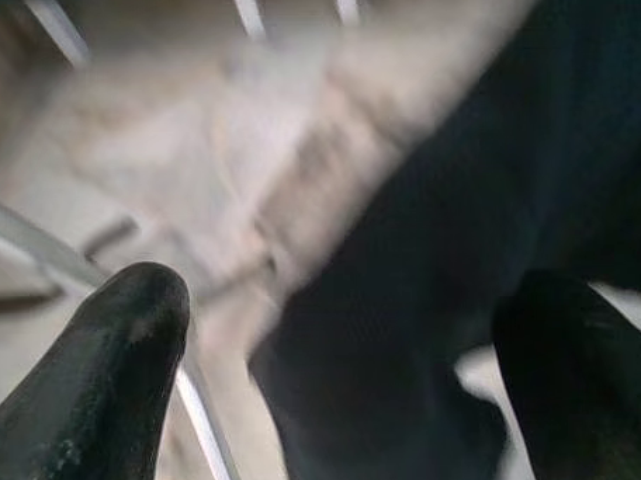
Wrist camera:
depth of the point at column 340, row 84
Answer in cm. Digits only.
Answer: 98.3
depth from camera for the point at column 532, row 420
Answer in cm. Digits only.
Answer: 8.7
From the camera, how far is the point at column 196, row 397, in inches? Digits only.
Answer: 17.9
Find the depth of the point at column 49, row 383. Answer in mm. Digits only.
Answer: 62
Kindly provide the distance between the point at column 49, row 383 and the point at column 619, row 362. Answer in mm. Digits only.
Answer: 68
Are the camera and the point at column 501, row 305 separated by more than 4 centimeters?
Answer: yes
